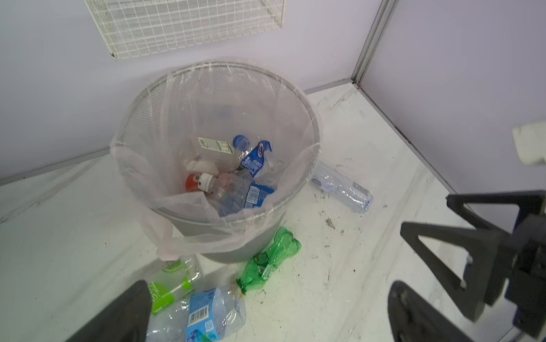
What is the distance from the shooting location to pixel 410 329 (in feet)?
0.28

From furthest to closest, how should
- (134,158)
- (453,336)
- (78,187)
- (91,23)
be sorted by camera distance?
(78,187)
(91,23)
(134,158)
(453,336)

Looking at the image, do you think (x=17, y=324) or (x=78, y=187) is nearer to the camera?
(x=17, y=324)

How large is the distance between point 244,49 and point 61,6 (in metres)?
0.35

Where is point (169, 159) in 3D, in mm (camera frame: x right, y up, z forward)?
(-178, 19, 402)

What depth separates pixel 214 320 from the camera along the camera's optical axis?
1.227 ft

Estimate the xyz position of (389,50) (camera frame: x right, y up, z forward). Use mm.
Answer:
(366, 355, 728)

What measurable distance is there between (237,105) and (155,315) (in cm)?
38.4

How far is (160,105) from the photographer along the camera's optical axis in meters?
0.36

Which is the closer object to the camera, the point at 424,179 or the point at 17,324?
the point at 17,324

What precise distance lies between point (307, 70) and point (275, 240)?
20.51 inches

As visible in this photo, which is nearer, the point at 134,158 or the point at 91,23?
the point at 134,158

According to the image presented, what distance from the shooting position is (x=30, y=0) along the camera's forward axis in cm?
35.4

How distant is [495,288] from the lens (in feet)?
0.55

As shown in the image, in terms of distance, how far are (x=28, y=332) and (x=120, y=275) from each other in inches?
5.87

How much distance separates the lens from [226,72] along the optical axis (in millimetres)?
386

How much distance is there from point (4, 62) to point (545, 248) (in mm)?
725

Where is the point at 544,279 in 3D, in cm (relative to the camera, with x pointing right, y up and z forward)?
(17.7, -6.6, 15.7)

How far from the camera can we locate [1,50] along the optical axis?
0.38m

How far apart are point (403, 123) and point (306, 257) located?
548 mm

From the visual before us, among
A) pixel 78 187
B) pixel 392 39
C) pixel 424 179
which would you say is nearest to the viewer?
pixel 78 187

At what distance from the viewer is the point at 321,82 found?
2.696 ft

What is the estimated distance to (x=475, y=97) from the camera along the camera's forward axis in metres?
0.57
